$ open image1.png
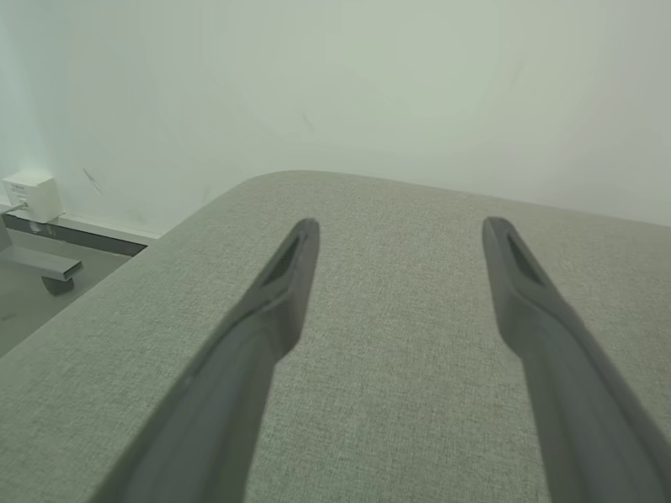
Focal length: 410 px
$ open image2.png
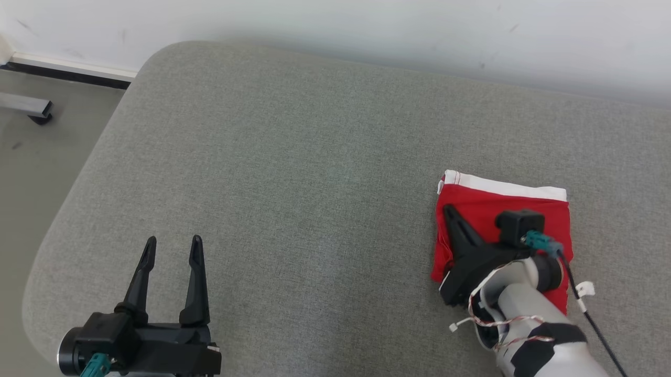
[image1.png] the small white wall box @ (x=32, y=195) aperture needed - 104 millimetres
